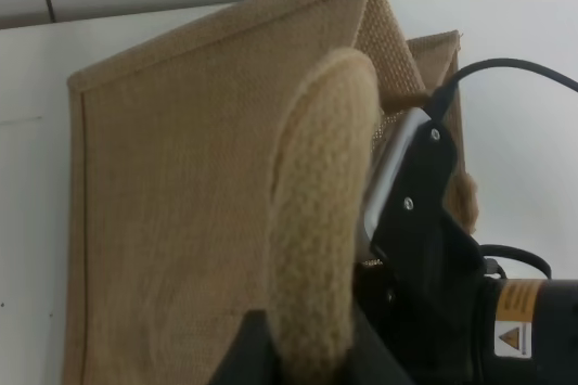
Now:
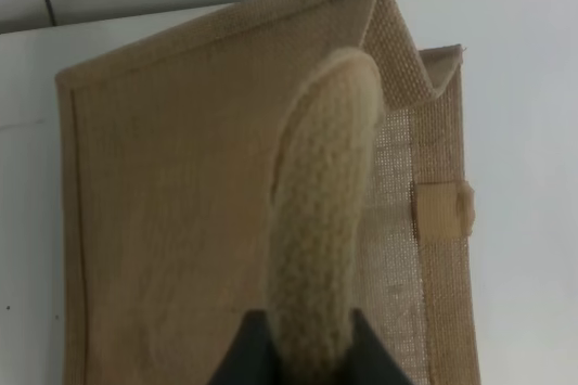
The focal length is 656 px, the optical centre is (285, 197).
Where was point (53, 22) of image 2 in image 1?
[53, 18]
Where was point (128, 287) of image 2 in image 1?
[125, 287]
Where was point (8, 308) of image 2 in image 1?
[3, 304]
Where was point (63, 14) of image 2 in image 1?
[62, 10]
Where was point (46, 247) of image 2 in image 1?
[42, 245]
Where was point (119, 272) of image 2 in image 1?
[117, 271]
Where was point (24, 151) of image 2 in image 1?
[22, 148]
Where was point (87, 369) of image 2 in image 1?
[83, 368]
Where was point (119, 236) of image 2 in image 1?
[117, 235]
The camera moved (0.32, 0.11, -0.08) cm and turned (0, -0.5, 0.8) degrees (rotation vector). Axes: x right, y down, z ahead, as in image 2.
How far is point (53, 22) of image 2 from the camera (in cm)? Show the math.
Same point in image 1: (53, 18)
Lens distortion: small
With the camera's turn undone = (53, 18) rotated by (0, 0.5, -0.8) degrees = (57, 22)
Shift in x = 57 - 53 = 4 px, too small to triangulate
Depth: about 52.7 cm
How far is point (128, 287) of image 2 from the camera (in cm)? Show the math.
Same point in image 1: (125, 287)
Lens distortion: small
With the camera's turn undone = (125, 287) rotated by (0, 0.5, -0.8) degrees = (132, 289)
Shift in x = 132 - 128 = 4 px, too small to triangulate
Depth: about 41.1 cm
